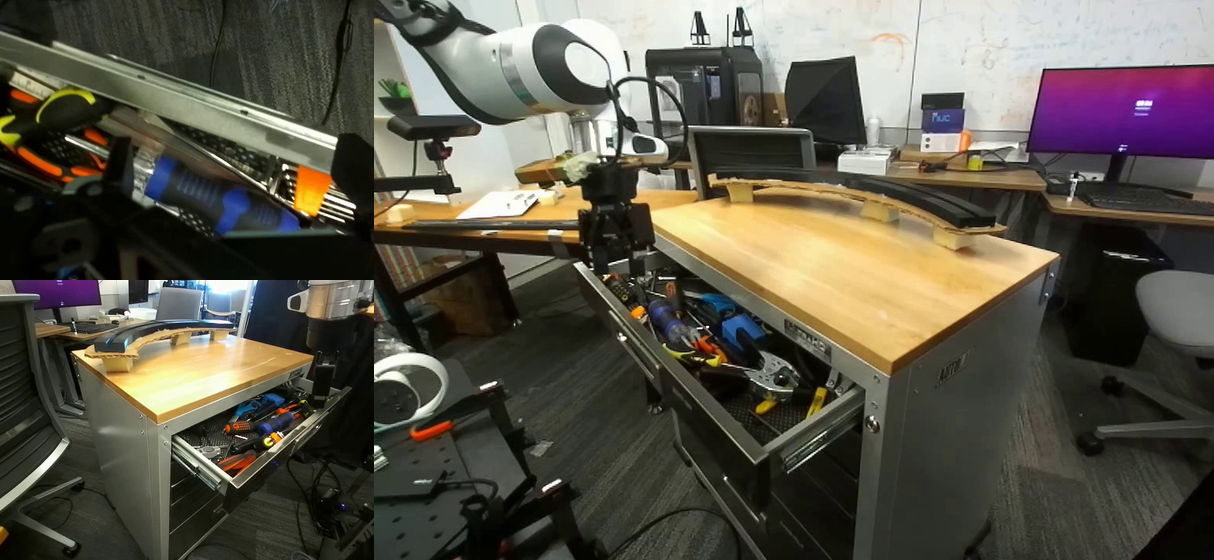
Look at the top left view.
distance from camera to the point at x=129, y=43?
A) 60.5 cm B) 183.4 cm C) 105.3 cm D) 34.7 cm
C) 105.3 cm

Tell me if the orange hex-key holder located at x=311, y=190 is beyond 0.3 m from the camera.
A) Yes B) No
B) No

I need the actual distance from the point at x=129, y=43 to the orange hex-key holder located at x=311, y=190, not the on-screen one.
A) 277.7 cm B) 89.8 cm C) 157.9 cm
B) 89.8 cm

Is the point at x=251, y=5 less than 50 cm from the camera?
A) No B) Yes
A) No

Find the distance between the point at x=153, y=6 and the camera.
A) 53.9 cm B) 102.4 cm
B) 102.4 cm

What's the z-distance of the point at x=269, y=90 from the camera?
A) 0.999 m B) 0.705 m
A) 0.999 m

